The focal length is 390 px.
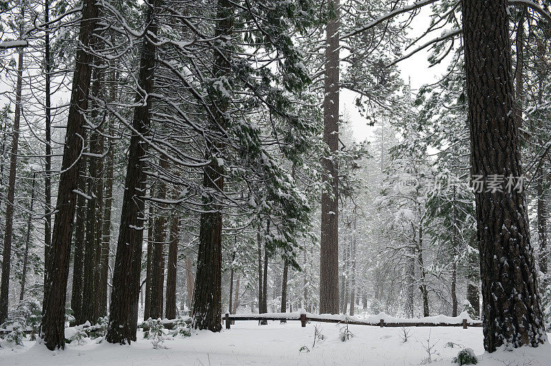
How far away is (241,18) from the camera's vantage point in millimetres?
10141

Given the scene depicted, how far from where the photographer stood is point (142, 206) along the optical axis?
8.41 meters

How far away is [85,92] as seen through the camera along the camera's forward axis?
7824 millimetres

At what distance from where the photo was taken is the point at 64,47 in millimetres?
10203

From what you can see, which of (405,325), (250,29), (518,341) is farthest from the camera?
(405,325)

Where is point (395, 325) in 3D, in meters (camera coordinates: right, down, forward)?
(3.78, 4.48, 12.30)

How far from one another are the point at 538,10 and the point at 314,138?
941cm

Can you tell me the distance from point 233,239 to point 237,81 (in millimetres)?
13280

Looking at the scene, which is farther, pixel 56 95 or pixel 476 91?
pixel 56 95

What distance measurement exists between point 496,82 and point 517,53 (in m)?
1.93

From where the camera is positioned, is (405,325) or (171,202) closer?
(171,202)

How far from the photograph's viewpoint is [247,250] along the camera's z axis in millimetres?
20594

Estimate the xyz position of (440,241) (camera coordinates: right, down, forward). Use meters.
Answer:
(8.33, 2.94, 19.72)

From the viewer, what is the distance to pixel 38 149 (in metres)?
34.0

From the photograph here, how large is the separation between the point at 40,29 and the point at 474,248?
16527 millimetres

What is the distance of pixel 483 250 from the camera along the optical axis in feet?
18.1

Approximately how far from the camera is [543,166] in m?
14.9

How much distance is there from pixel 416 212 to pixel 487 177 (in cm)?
1667

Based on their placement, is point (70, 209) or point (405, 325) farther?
point (405, 325)

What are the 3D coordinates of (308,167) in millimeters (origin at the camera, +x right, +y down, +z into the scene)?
(1237, -574, 14461)

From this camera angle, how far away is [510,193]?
17.7ft

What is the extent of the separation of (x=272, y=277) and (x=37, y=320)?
132 ft

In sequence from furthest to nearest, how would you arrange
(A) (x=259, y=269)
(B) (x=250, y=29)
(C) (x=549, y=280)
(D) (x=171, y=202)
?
(A) (x=259, y=269) → (C) (x=549, y=280) → (B) (x=250, y=29) → (D) (x=171, y=202)
